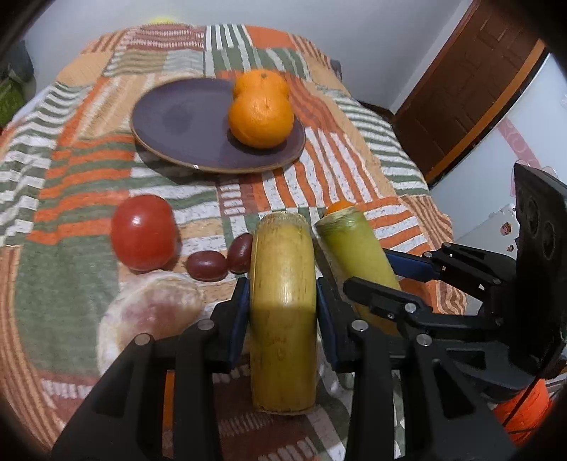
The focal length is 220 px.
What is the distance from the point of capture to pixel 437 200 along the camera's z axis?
1072 millimetres

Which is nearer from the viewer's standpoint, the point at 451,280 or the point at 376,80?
the point at 451,280

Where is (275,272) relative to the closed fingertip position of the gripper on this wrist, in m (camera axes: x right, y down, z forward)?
(-0.004, -0.014, -0.028)

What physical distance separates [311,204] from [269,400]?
16.1 centimetres

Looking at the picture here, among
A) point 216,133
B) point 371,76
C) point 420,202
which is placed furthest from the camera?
point 371,76

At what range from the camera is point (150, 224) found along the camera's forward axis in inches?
4.20

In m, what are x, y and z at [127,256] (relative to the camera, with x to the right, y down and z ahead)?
(-0.091, 0.016, 0.102)

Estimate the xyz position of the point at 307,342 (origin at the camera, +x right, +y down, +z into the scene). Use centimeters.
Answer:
(1.1, 5.3, 9.1)

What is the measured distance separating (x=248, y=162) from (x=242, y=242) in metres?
0.081

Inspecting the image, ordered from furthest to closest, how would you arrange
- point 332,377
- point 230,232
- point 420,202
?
point 420,202 → point 230,232 → point 332,377

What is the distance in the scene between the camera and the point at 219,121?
20.8cm

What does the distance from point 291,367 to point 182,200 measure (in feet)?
0.456

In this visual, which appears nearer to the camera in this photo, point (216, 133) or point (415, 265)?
point (415, 265)

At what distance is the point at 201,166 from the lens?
0.150 m

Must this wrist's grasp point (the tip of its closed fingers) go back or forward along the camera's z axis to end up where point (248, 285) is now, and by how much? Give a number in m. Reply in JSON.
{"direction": "back", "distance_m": 0.021}

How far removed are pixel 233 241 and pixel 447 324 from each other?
148 mm

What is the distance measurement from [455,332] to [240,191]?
180 millimetres

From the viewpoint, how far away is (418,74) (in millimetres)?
1344

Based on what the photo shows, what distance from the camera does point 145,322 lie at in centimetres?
9.5

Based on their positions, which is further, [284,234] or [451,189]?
[451,189]

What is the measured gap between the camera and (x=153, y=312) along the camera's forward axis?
101mm

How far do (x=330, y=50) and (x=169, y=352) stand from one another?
1.700 m

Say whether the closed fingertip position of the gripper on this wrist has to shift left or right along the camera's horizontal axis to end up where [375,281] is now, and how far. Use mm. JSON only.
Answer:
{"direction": "right", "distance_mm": 60}

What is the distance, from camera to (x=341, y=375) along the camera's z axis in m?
0.123

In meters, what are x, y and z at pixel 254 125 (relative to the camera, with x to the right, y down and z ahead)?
(-0.026, -0.090, 0.174)

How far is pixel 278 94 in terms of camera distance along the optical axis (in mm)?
182

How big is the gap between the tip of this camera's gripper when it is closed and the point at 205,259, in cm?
5.2
